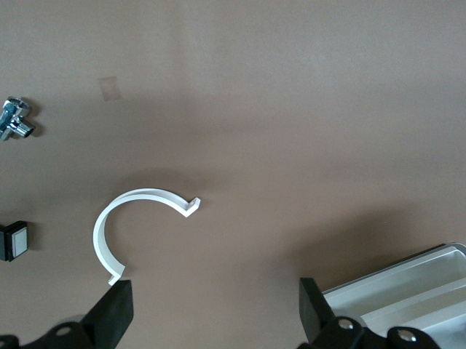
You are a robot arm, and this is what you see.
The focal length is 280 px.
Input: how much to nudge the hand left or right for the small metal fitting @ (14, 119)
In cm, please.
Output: Left: 27.0 centimeters
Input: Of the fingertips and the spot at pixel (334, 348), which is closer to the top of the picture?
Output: The fingertips
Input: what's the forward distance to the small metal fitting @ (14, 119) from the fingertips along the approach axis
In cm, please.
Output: Around 20.2 centimeters
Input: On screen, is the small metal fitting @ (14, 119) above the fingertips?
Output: Yes
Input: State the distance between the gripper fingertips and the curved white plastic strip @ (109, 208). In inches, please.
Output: Around 11.5 inches
